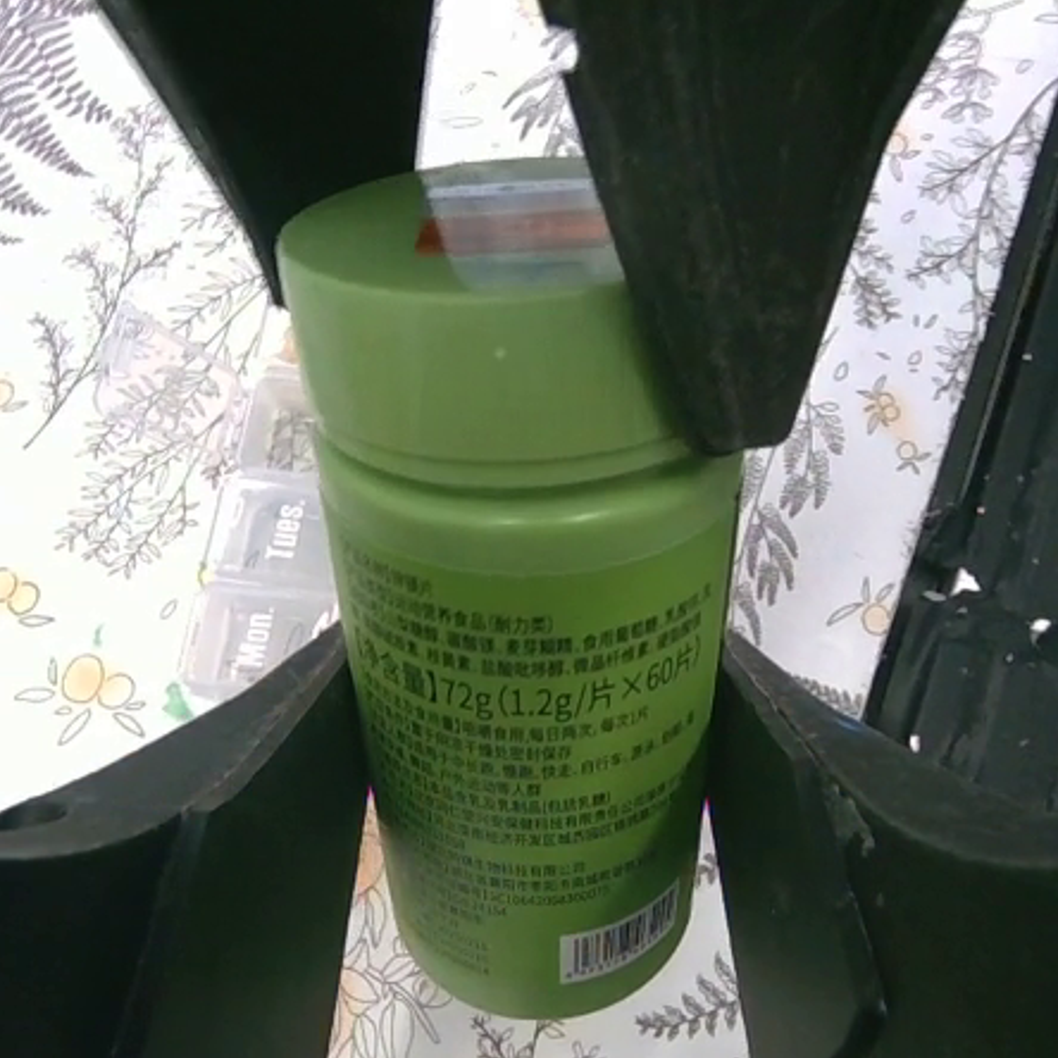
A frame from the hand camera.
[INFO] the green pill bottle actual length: 11.1 cm.
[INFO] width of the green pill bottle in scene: 4.4 cm.
